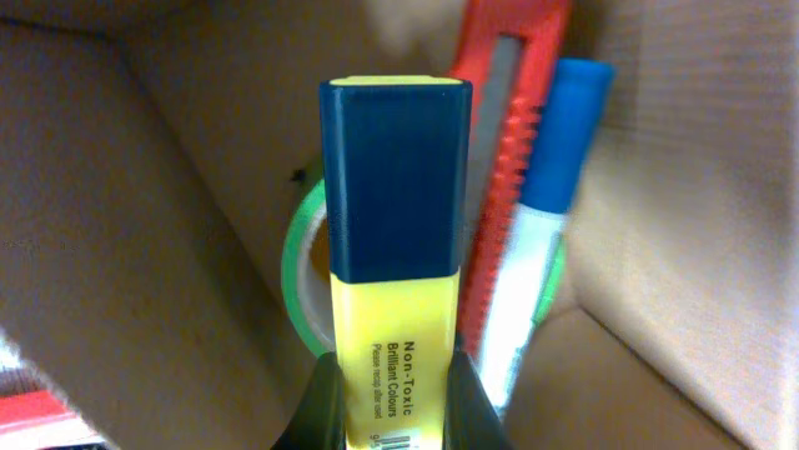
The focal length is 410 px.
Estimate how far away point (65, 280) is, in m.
0.078
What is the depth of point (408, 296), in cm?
7.4
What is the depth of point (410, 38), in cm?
14.8
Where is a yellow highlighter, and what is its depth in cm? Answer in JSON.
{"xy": [395, 118], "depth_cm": 6.3}
